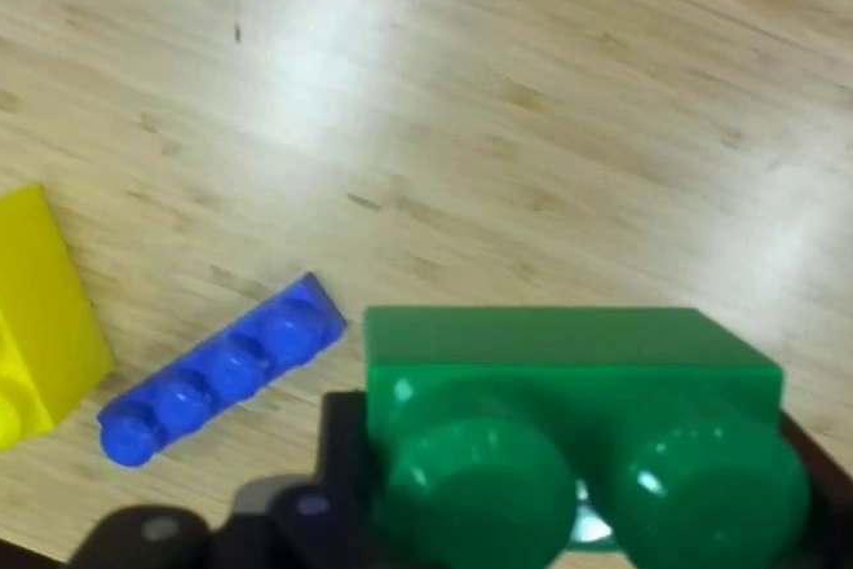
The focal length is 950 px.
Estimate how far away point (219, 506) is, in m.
0.498
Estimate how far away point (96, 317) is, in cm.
46.1
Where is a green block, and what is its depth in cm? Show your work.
Position in the image: (547, 409)
Edges: (373, 449), (790, 451)
Apparent size = sqrt((790 - 373)**2 + (451 - 449)**2) = 417 px
True size ~ 5.8 cm
Distance = focal length * true size / apparent size = 950 * 5.8 / 417 = 13.2 cm
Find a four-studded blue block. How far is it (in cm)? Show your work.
Position in the image: (277, 338)
Edges: (103, 450), (332, 301)
Apparent size = sqrt((332 - 103)**2 + (450 - 301)**2) = 273 px
True size ~ 13.0 cm
Distance = focal length * true size / apparent size = 950 * 13.0 / 273 = 45.2 cm
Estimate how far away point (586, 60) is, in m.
0.403
